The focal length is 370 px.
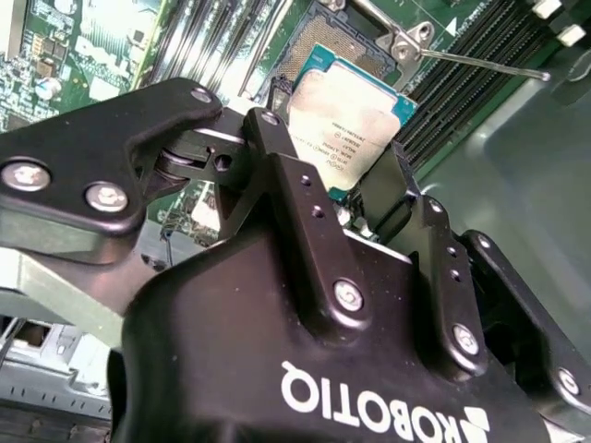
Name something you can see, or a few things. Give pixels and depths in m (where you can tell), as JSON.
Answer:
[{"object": "cpu", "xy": [355, 105], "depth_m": 0.141}, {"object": "thin locking lever", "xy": [485, 63]}]

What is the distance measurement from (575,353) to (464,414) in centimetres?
5.2

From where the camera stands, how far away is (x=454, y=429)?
0.071 meters

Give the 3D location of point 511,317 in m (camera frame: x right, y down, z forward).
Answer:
(0.066, 0.031, 0.110)

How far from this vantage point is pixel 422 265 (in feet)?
0.334

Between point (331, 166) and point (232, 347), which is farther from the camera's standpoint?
point (331, 166)

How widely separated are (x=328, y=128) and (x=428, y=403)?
0.103 m

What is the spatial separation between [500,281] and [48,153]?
127 millimetres

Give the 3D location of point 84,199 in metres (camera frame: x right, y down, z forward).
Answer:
(-0.039, -0.003, 0.068)

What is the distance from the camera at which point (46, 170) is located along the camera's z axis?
2.69 inches

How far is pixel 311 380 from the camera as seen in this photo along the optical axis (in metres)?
0.064

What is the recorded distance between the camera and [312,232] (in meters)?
0.083

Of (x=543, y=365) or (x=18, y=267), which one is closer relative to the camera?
(x=18, y=267)

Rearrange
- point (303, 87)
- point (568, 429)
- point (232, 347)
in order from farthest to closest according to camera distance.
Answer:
point (303, 87), point (568, 429), point (232, 347)

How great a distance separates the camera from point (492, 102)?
0.642 ft

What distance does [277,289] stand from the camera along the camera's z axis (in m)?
0.076

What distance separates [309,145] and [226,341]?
10.1cm

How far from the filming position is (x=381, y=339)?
0.079 meters
